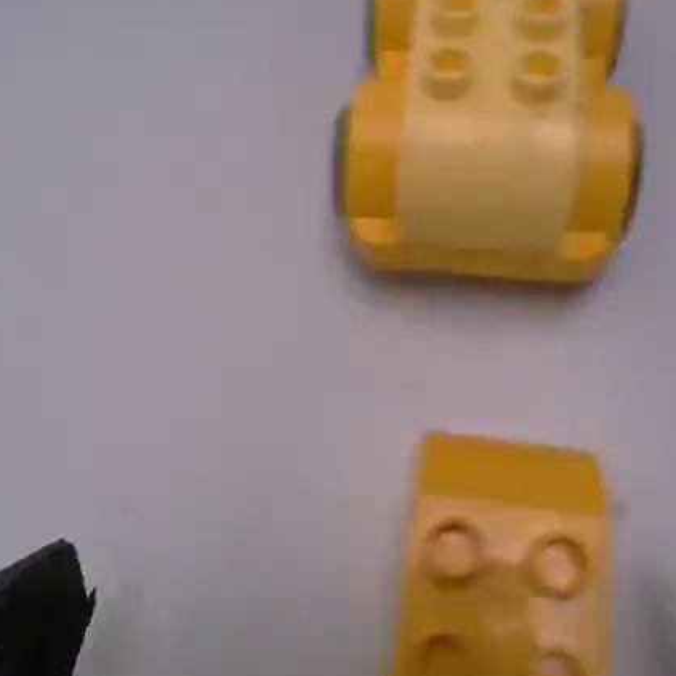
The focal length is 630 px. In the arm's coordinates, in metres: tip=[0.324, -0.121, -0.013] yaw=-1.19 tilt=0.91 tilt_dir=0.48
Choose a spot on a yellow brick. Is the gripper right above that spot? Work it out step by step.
Yellow brick: pixel (503, 599)
Spot straight below the gripper: (393, 575)
Error right in the image: about 0.017 m
Error up in the image: about -0.004 m
Image right, in the arm's axes = (cos(yaw), sin(yaw)) = (cos(-1.19), sin(-1.19)) = (0.372, -0.928)
Image up, in the arm's axes = (-sin(yaw), cos(yaw)) = (0.928, 0.372)
Move = error right * image right + error up * image up = 0.017 * (0.372, -0.928) + (-0.004) * (0.928, 0.372) = (0.003, -0.017) m
Goal = tip + move = (0.324, -0.121) + (0.003, -0.017) = (0.327, -0.138) m
Distance to move = sqrt(0.003^2 + (-0.017)^2) = 0.017 m
Lined up (within 0.02 m)? 0.017 < 0.02, so yes
